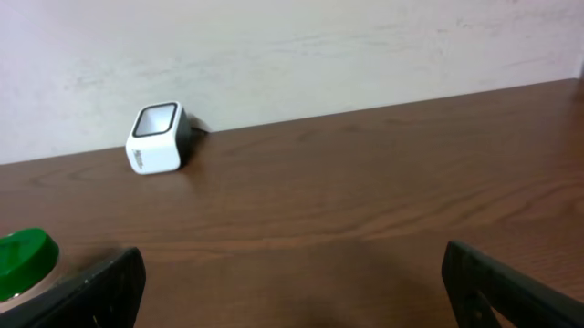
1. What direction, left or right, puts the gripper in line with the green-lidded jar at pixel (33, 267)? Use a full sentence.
Aligning the TCP with the green-lidded jar at pixel (33, 267) requires a shift to the left.
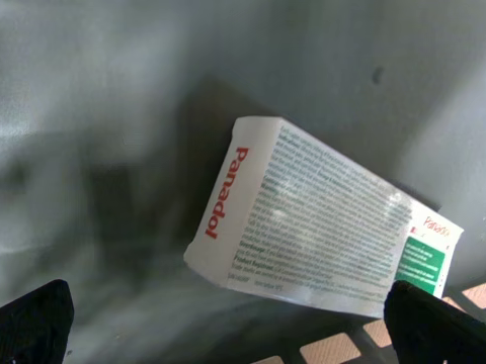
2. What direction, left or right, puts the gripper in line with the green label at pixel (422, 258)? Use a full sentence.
Aligning the TCP with the green label at pixel (422, 258) requires a shift to the right.
